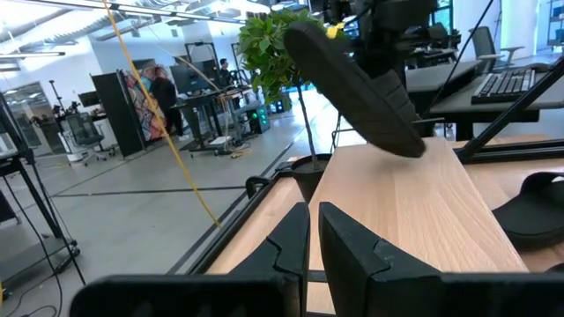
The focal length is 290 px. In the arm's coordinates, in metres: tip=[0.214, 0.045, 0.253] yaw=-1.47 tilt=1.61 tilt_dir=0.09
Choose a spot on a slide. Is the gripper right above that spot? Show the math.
Slide: pixel (353, 84)
Where the gripper would land: below the image
Error right in the image: about 0.084 m
Error up in the image: about 0.285 m
Image right, in the arm's axes = (cos(yaw), sin(yaw)) = (cos(-1.47), sin(-1.47)) = (0.101, -0.995)
Image up, in the arm's axes = (-sin(yaw), cos(yaw)) = (0.995, 0.101)
Move = error right * image right + error up * image up = 0.084 * (0.101, -0.995) + 0.285 * (0.995, 0.101) = (0.292, -0.055) m
Goal = tip + move = (0.214, 0.045) + (0.292, -0.055) = (0.506, -0.010) m
Distance to move = sqrt(0.292^2 + (-0.055)^2) = 0.297 m
Lined up (within 0.02 m)? 0.297 >= 0.02, so no
